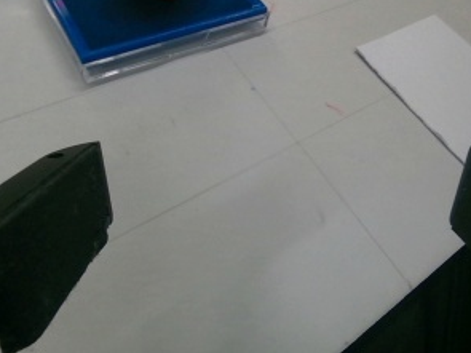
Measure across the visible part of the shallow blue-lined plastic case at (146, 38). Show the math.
True span ≈ 12.1 cm
Opposite edges: (64, 38), (248, 38)
Apparent span = 248 − 64 = 184 px
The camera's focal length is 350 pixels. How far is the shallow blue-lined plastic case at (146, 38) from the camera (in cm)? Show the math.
Distance = focal length × true span ÷ apparent span = 350 × 12.1 ÷ 184 = 23.0 cm
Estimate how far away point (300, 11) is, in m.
0.277
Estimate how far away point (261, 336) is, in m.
0.164
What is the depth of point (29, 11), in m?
0.230
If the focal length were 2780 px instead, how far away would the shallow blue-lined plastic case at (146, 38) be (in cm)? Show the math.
Distance = focal length × true span ÷ apparent span = 2780 × 12.1 ÷ 184 = 182.8 cm
